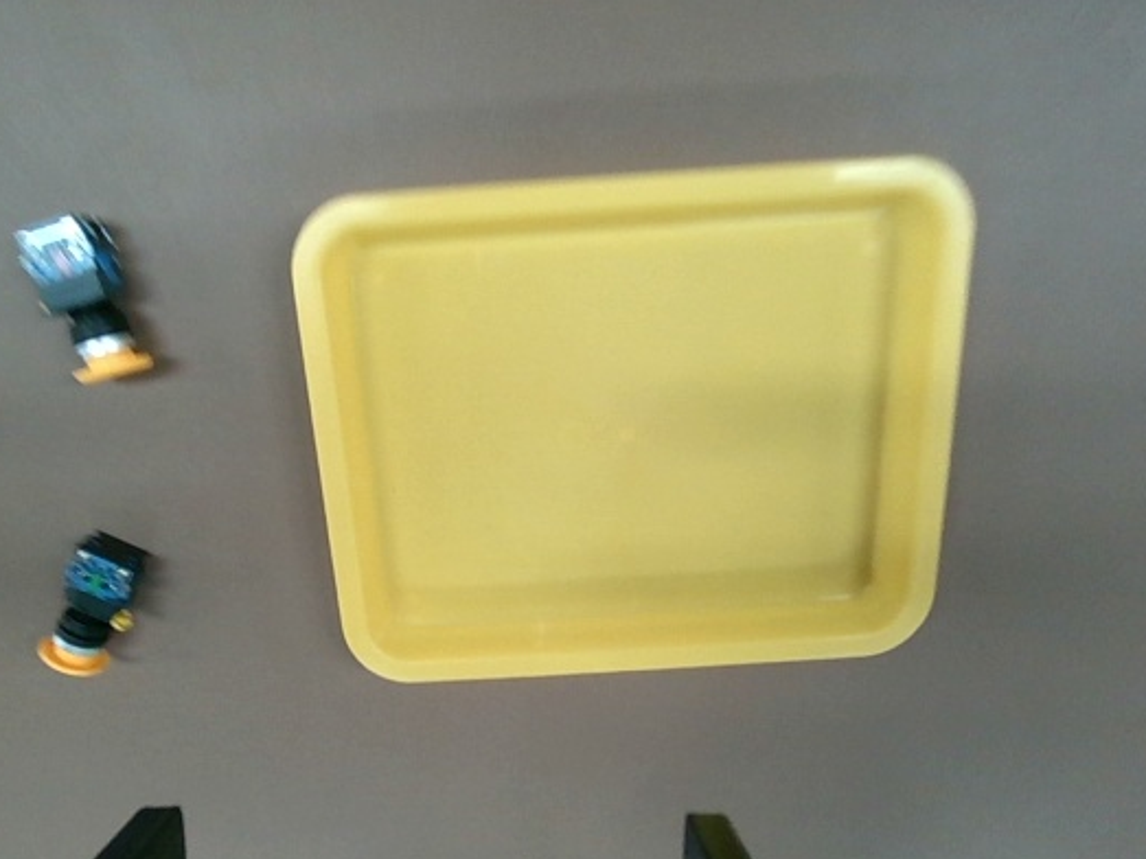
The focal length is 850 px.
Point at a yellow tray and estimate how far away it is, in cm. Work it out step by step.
Location: (634, 417)
Edge pixels: (318, 443), (954, 401)
Apparent span = sqrt((954 - 318)^2 + (443 - 401)^2) = 637 px
True span ≈ 33.3 cm
Depth = focal length * true span / apparent span = 850 * 33.3 / 637 = 44.4 cm
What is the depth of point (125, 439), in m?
0.476
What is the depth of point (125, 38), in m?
0.409
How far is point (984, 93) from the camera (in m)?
0.412
